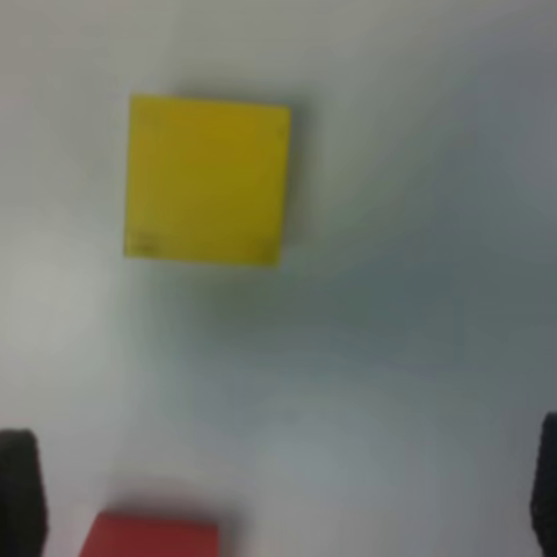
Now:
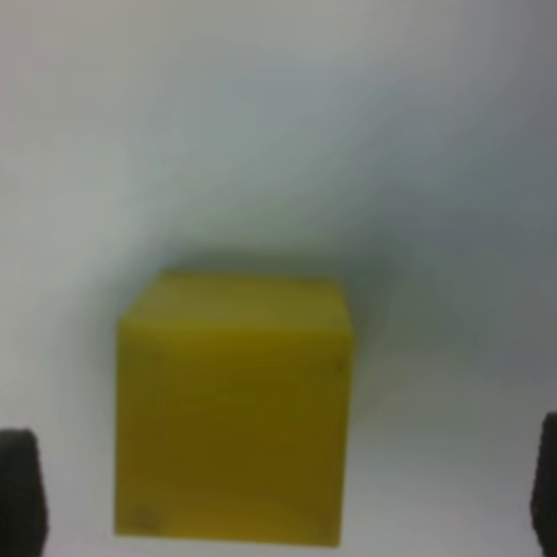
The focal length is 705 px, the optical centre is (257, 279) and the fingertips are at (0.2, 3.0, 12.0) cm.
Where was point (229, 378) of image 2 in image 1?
[206, 139]
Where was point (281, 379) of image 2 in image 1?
[241, 141]
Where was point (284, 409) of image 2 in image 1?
[242, 162]
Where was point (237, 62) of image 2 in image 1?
out of view
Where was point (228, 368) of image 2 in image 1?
[205, 131]
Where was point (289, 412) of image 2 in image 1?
[245, 164]
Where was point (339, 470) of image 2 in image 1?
[277, 206]
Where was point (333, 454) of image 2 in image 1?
[274, 194]
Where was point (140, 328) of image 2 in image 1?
[147, 99]
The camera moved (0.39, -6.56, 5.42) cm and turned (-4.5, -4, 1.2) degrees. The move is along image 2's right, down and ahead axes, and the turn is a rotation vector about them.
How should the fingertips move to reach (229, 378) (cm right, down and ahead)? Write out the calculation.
Same point in image 1: (206, 139)
Lens distortion: small
With the camera's turn undone = (206, 139) rotated by (4.5, 4, -1.2) degrees = (251, 81)
Shift in y = 81 - 378 = -297 px
Pixels from centre = 81 - 279 = -198 px
Depth = (focal length * move down - pixels from centre * move ahead) / shift = (705 * (-6.56) - (-198) * 5.42) / (-297) = (-4624.8 - (-1073.16)) / (-297) = -3551.64 / (-297) = 12.0 cm
Right of the camera = (x - centre x) * depth / focal length = (229 - 257) * 12.0 / 705 = -0.5 cm
Down from the camera = (y - centre y) * depth / focal length = (378 - 279) * 12.0 / 705 = 1.7 cm
Offset = (right, down, depth) - fingertips = (-0.5, 1.7, 12.0) - (0.2, 3.0, 12.0) = (-0.7, -1.3, 0.0) cm
Between the fingers? maybe
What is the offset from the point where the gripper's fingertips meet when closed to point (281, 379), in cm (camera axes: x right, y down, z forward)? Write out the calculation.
Same point in image 1: (241, 141)
Lens distortion: small
With the camera's turn undone = (241, 141) rotated by (4.5, 4, -1.2) degrees = (287, 82)
Shift in y = 82 - 379 = -297 px
Pixels from centre = 82 - 279 = -197 px
Depth = (focal length * move down - pixels from centre * move ahead) / shift = (705 * (-6.56) - (-197) * 5.42) / (-297) = (-4624.8 - (-1067.74)) / (-297) = -3557.06 / (-297) = 12.0 cm
Right of the camera = (x - centre x) * depth / focal length = (281 - 257) * 12.0 / 705 = 0.4 cm
Down from the camera = (y - centre y) * depth / focal length = (379 - 279) * 12.0 / 705 = 1.7 cm
Offset = (right, down, depth) - fingertips = (0.4, 1.7, 12.0) - (0.2, 3.0, 12.0) = (0.2, -1.3, 0.0) cm
Between the fingers? maybe
